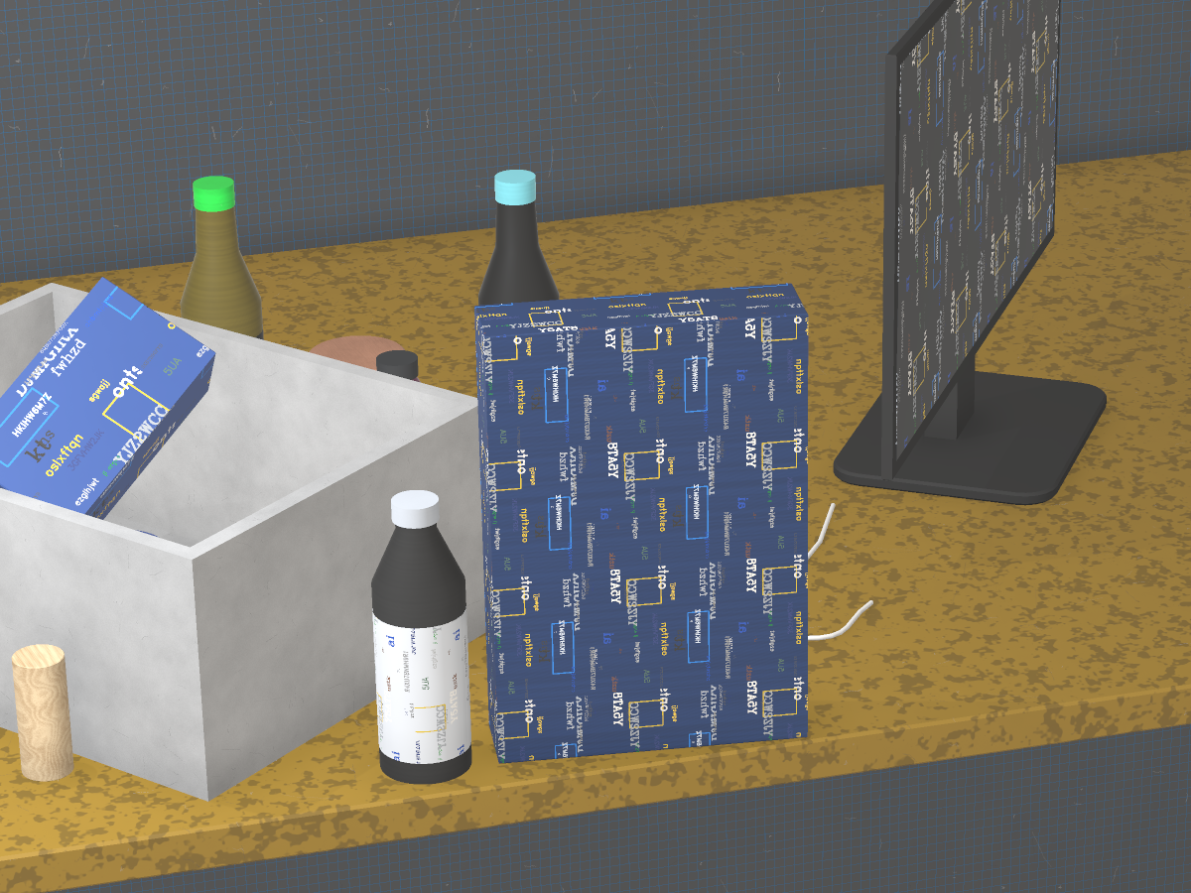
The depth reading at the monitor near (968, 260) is 2.9 m.
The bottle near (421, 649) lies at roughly 2.5 m from the camera.
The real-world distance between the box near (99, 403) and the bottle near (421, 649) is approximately 0.3 m.
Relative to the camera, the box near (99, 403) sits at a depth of 2.7 m.
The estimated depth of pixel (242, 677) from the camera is 2.5 m.
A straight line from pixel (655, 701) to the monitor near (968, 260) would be 0.5 m long.
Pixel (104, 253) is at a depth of 3.4 m.
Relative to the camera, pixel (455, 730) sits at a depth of 2.5 m.
